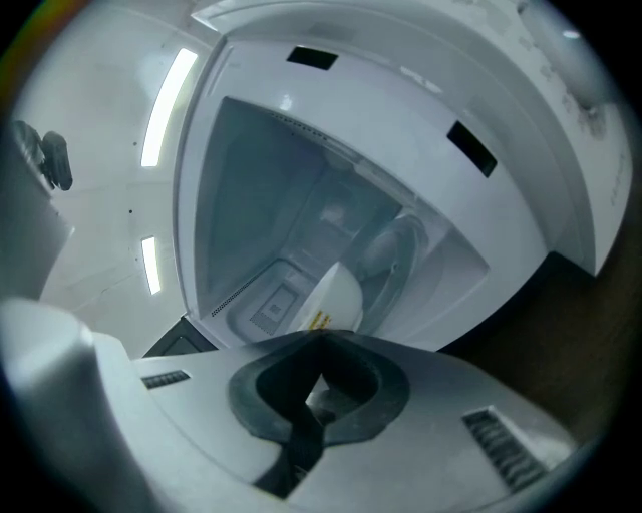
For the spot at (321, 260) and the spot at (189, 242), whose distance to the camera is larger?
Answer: spot at (321, 260)
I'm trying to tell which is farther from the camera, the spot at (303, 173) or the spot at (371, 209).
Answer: spot at (371, 209)
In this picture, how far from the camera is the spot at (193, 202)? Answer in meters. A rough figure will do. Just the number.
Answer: 0.09
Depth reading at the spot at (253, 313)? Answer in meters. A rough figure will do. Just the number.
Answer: 0.28
